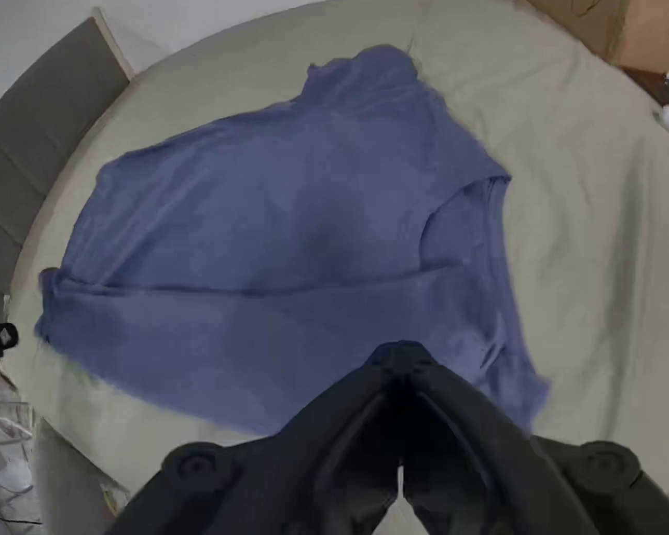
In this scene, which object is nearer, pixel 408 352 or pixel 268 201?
pixel 408 352

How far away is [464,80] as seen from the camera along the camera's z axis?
1.024 ft

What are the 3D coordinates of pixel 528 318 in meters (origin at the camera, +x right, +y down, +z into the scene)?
(0.136, 0.042, 0.180)

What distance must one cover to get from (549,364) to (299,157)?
0.310m

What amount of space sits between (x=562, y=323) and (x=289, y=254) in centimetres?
22.9

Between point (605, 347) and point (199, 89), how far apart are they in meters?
0.753

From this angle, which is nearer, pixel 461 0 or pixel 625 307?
pixel 625 307

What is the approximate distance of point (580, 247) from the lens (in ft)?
0.606

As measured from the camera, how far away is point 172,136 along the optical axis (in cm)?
44.3

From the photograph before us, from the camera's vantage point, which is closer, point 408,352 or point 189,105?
point 408,352

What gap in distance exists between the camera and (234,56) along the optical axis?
1.844 feet

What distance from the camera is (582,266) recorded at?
0.179 m

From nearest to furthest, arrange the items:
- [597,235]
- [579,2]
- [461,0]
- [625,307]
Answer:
[625,307] < [597,235] < [579,2] < [461,0]

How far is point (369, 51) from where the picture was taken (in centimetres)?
37.9

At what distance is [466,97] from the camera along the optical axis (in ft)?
0.968

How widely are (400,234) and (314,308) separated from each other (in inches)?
3.63

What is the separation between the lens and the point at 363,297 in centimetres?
22.0

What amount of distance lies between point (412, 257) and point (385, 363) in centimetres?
14.5

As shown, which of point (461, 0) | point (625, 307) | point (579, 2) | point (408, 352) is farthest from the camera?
point (461, 0)

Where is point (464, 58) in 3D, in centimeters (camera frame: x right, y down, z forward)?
(18.6, -31.7, 33.8)

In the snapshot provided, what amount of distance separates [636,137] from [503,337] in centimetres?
32.4

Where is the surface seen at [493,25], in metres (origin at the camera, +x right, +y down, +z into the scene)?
(0.293, -0.476, 0.381)

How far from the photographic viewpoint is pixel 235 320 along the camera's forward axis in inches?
9.65
